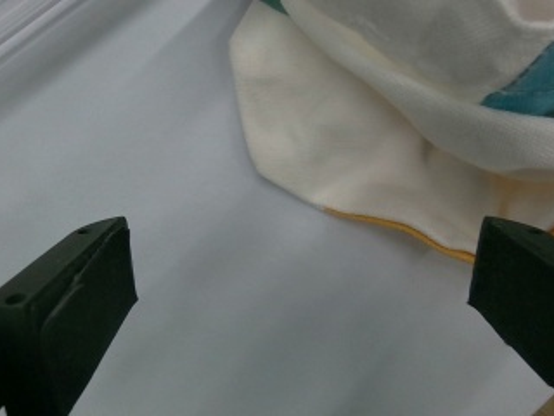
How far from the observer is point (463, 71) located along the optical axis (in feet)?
0.302

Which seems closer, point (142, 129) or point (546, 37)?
point (546, 37)

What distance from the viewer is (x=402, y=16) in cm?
9.1

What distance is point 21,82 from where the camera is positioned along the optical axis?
15.0cm

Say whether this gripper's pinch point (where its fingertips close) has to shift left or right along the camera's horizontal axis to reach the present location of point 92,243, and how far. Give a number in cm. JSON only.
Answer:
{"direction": "left", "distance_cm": 4.4}

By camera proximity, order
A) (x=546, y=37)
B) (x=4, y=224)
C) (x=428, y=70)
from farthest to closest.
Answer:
(x=4, y=224)
(x=428, y=70)
(x=546, y=37)

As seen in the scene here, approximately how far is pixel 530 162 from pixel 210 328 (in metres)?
0.126

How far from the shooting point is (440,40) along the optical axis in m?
0.091

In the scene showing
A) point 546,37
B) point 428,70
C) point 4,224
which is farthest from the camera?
point 4,224

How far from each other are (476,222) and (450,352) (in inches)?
2.37

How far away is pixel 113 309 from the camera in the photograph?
0.081m

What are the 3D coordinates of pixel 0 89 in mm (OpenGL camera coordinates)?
(-114, 49, -149)

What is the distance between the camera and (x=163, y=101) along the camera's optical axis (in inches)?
6.18

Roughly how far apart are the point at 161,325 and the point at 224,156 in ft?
0.244

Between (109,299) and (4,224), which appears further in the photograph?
(4,224)

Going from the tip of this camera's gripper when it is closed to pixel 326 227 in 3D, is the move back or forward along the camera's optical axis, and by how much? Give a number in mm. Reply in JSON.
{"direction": "forward", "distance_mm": 48}

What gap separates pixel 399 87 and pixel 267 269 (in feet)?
0.285

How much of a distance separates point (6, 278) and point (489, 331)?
205mm

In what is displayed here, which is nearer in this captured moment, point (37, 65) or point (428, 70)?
point (428, 70)

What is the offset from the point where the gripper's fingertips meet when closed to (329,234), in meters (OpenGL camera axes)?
(0.017, -0.004, -0.048)

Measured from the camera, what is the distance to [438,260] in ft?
0.540

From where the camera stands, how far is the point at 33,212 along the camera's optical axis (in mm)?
149

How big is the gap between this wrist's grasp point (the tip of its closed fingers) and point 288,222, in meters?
0.046

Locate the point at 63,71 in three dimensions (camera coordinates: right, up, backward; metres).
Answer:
(-0.089, 0.057, -0.153)

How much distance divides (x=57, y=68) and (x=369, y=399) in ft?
0.627

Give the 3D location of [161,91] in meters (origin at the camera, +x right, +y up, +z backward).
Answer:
(-0.049, 0.049, -0.157)

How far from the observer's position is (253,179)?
15.9 centimetres
